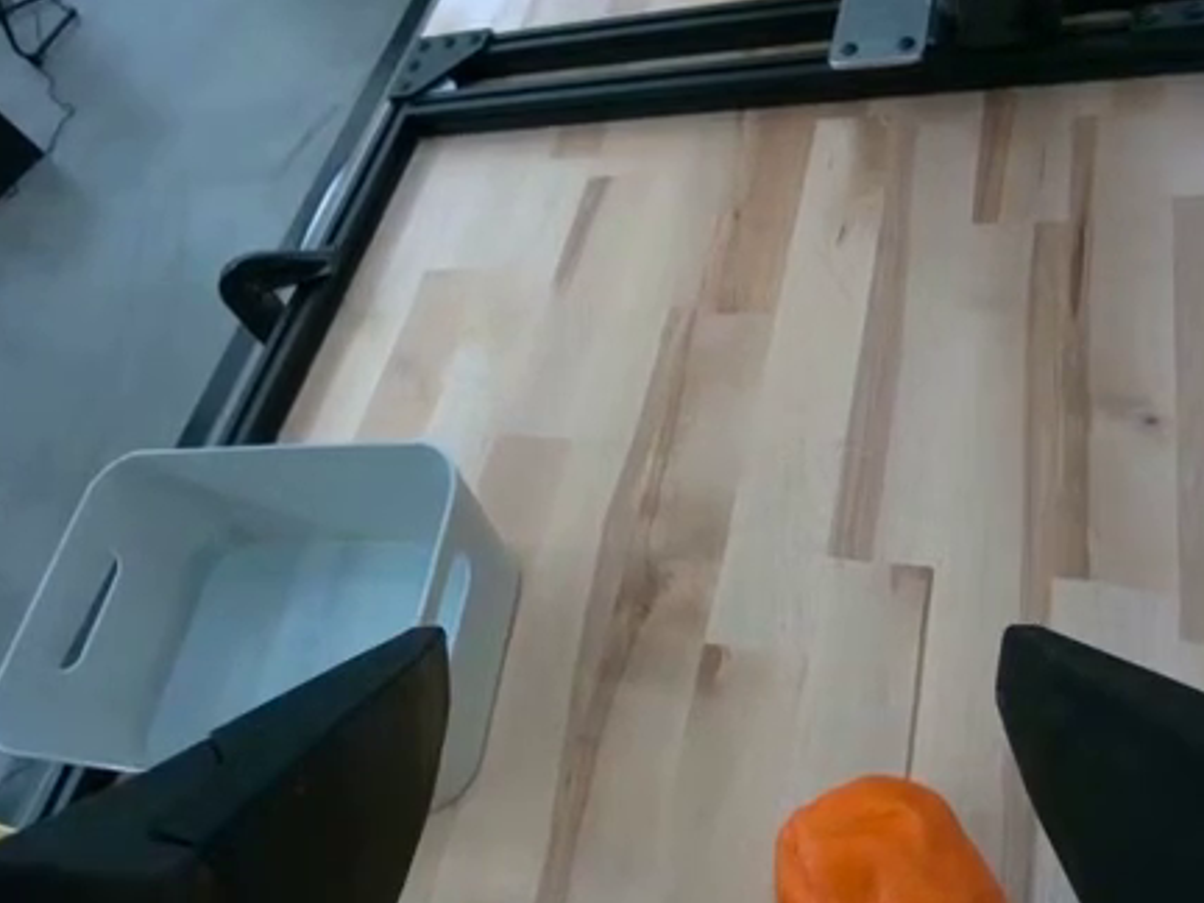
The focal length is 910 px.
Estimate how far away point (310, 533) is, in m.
0.46
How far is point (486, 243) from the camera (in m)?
0.53
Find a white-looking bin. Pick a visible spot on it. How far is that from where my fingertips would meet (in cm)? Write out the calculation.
Where the fingertips would meet: at (730, 660), depth ≈ 11.0 cm
White-looking bin: at (252, 561), depth ≈ 46.4 cm
Forward = object depth − fingertip depth = 46.4 − 11.0 = 35.4 cm
Right of the fingertips ≈ -21.4 cm
Down from the fingertips ≈ 1.1 cm
Total distance = √(forward² + right² + down²) = √(35.4² + (-21.4)² + 1.1²) = 41.4 cm
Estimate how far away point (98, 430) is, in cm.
200.3
